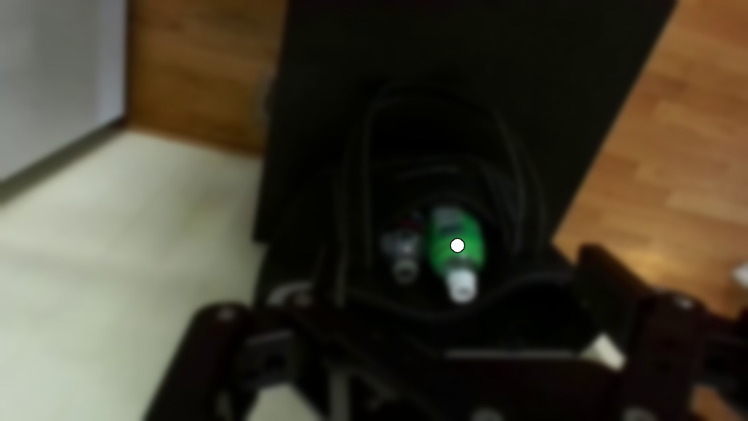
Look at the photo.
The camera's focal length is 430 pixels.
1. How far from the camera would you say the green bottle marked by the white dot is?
About 48.6 cm
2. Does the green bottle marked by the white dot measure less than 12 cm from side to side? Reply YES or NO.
YES
